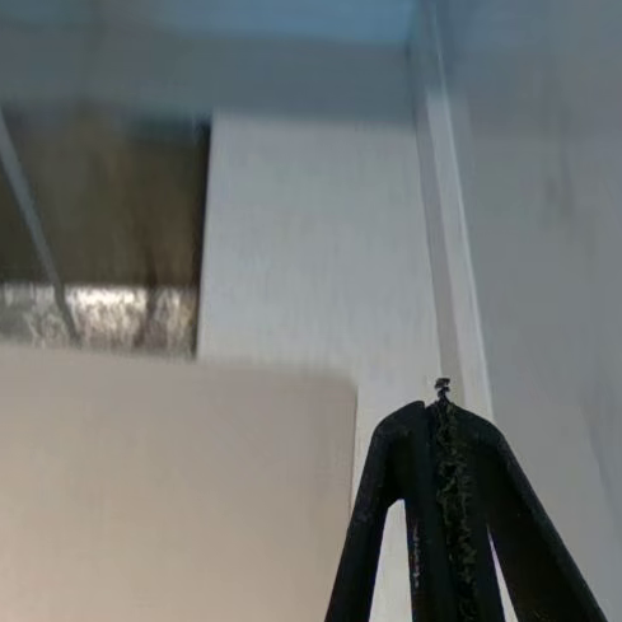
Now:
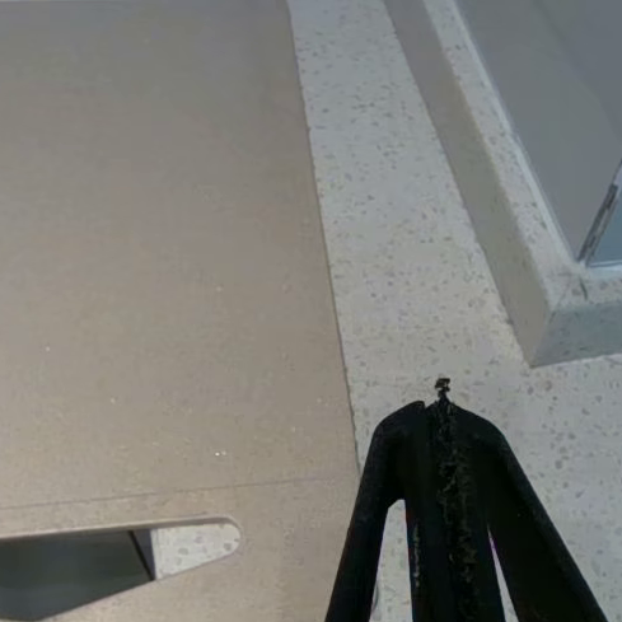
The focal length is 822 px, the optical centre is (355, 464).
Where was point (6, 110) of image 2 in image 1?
[90, 489]
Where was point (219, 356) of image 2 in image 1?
out of view
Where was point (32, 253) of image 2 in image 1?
out of view
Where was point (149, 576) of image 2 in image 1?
out of view
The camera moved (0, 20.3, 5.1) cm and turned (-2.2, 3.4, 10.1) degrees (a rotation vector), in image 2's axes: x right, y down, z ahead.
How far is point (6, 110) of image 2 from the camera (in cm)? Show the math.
In image 1: (90, 489)
Lens distortion: small
With the camera's turn undone = (90, 489) rotated by (2.2, -3.4, -10.1) degrees = (42, 509)
Shift in y = 509 - 110 = 399 px
Pixels from centre = 509 - 464 = 45 px
Depth = (focal length · move down - pixels from centre · move ahead) / shift = (822 · 20.3 - 45 · 5.1) / 399 = (16686.6 - 229.5) / 399 = 16457.1 / 399 = 41.2 cm
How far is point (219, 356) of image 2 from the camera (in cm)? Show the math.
In image 1: out of view, so can't triangulate
Depth by eye ≈ 34.2 cm
